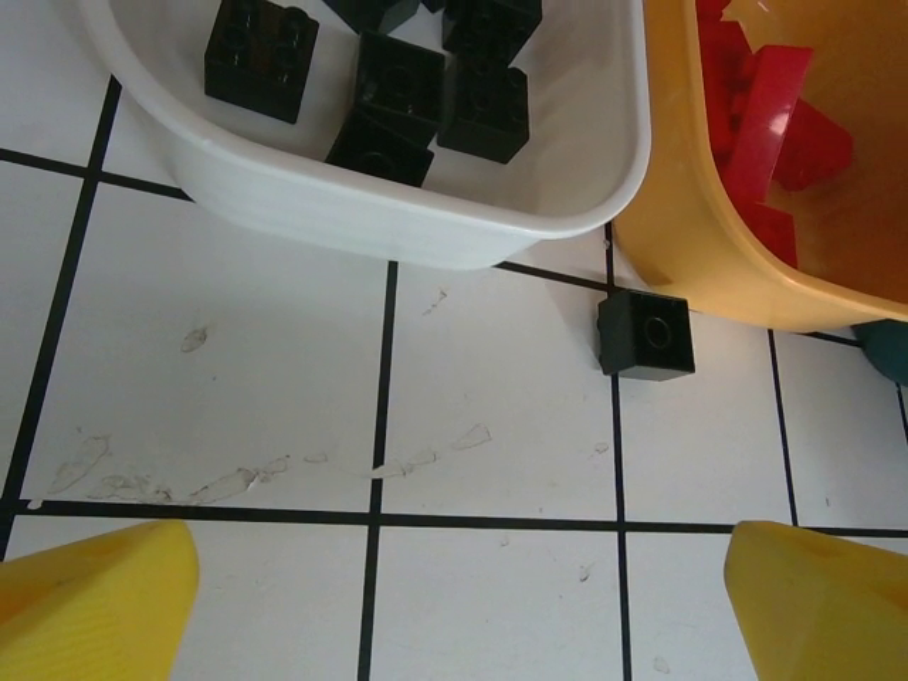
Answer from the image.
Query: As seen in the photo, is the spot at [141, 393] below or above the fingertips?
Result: Above
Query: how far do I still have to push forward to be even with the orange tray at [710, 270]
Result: 13.8 cm
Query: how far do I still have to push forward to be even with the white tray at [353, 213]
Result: 8.8 cm
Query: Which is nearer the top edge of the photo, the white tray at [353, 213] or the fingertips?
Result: The white tray at [353, 213]
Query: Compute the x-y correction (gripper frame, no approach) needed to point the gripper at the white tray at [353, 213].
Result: 2.9 cm to the left and 3.5 cm up
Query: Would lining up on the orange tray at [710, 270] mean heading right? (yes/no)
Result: Yes
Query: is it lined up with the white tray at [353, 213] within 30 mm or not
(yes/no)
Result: No
